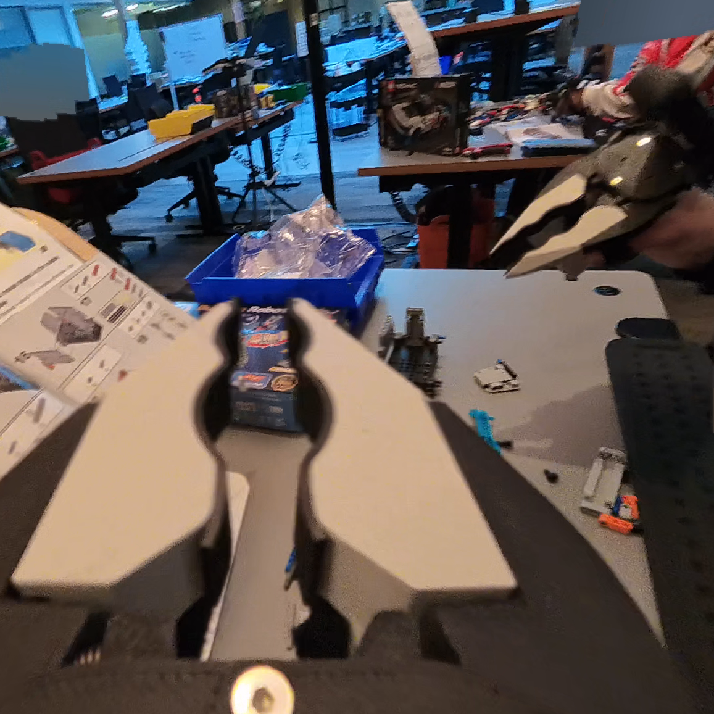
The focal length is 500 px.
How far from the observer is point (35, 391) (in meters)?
0.305

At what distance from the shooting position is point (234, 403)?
0.611m

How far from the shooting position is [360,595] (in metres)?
0.069

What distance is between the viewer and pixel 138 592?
0.060 metres

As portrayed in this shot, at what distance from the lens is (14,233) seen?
15.68 inches

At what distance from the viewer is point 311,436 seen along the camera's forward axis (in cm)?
10.2

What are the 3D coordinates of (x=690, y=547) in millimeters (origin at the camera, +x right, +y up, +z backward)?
(253, -151, -449)

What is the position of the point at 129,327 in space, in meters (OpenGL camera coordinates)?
(-0.212, 0.026, -0.425)

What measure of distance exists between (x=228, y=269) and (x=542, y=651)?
93.1 cm

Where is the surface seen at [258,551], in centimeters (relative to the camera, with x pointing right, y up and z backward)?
(-9.9, -18.8, -46.8)

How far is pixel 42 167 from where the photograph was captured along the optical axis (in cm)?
249.0

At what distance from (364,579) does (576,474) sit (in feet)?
1.727

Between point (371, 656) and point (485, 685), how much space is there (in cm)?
1.2

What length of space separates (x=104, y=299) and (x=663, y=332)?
69.6cm

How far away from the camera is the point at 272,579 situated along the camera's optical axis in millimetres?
444

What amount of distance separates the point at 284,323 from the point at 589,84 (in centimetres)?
204.9

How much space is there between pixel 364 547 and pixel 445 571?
11 mm

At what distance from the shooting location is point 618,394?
2.052 ft
